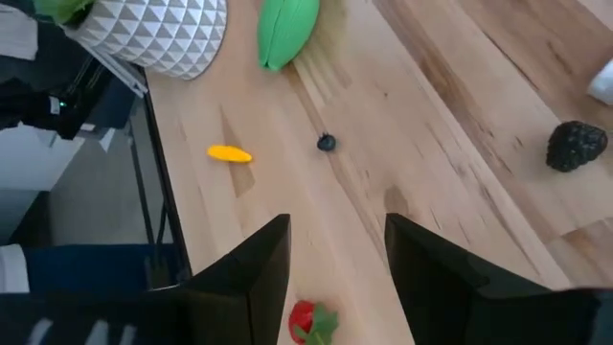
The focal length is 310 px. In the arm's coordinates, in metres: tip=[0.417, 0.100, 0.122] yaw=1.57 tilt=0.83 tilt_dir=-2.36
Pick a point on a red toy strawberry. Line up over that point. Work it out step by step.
Red toy strawberry: pixel (313, 322)
Where the gripper would land: (442, 228)
Gap right in the picture ≈ -0.089 m
Gap up in the picture ≈ -0.068 m
Picture right, in the arm's axes = (cos(yaw), sin(yaw)) = (cos(1.57), sin(1.57)) = (0.001, 1.000)
Picture up, in the arm's axes = (-sin(yaw), cos(yaw)) = (-1.000, 0.001)
Move = gap right × picture right + gap up × picture up = -0.089 × (0.001, 1.000) + (-0.068) × (-1.000, 0.001) = (0.068, -0.089) m
New position = tip + move = (0.417, 0.100) + (0.068, -0.089) = (0.485, 0.011) m
Length of the move = √(0.068² + (-0.089)²) = 0.112 m
Lined up already (within 0.02 m)? 0.112 ≥ 0.02, so no
